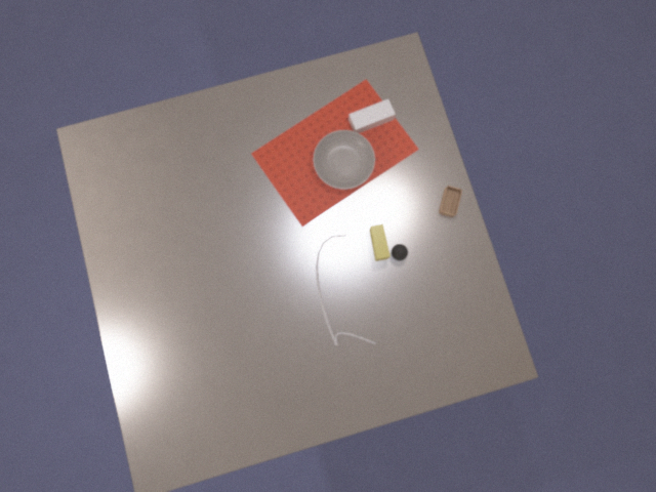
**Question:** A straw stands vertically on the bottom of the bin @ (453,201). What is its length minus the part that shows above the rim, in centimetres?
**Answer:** roughly 2.0 cm

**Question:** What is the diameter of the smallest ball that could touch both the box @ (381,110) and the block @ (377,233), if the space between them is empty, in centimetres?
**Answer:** roughly 23.9 cm

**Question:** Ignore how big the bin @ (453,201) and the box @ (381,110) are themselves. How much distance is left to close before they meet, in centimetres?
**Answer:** roughly 21.3 cm

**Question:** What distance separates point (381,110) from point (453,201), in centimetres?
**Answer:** roughly 28.0 cm

